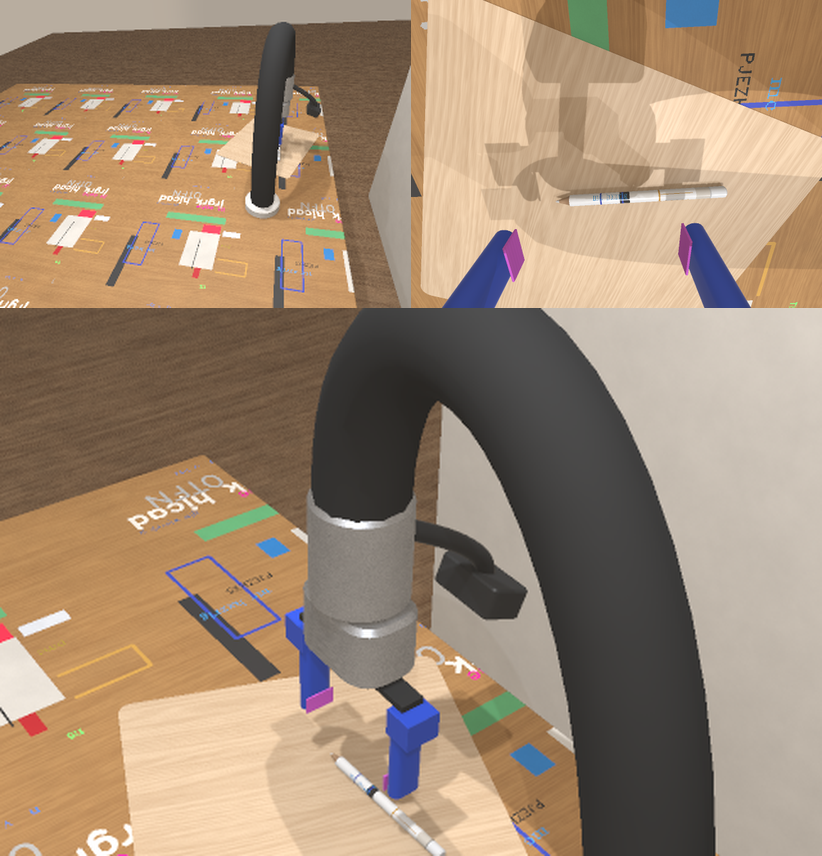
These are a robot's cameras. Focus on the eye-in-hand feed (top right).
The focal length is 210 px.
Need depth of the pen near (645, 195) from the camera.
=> About 0.149 metres.
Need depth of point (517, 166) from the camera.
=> About 0.148 metres.
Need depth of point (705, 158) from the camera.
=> About 0.146 metres.
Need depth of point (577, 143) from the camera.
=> About 0.142 metres.
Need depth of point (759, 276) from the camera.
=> About 0.191 metres.
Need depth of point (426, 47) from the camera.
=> About 0.121 metres.
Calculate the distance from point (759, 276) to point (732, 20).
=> Just about 0.214 metres.
